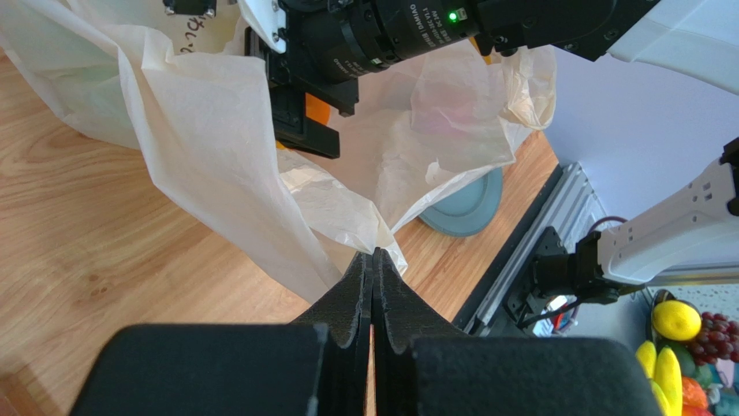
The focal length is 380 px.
Between point <489, 269> and point <712, 67>, the one that comes first in depth is point <712, 67>.
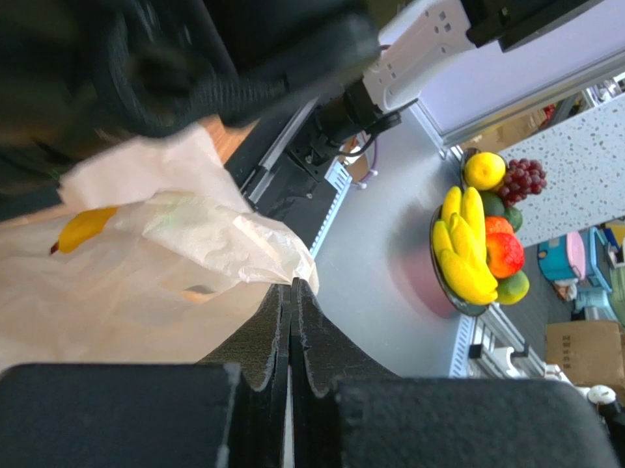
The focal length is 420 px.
Between point <257, 79> and point <193, 437>, the one that comes first in depth is point <193, 437>.
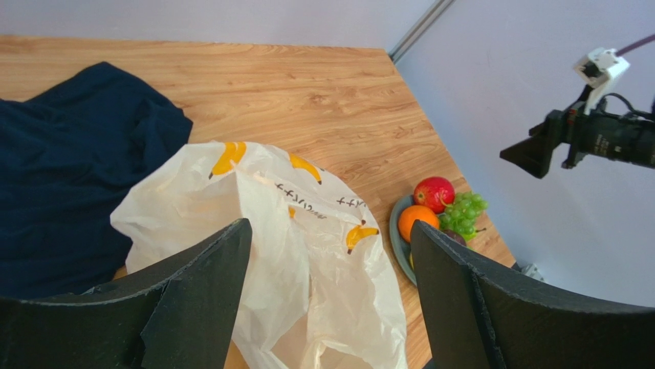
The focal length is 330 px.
Between point <182, 336> and point <325, 76>, the one that comes first in depth is point <182, 336>.
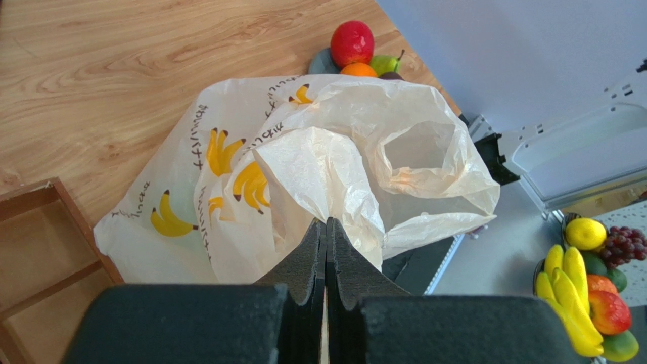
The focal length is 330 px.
Between point <81, 313> and point <630, 338>, the one that comes first in depth is point <81, 313>.
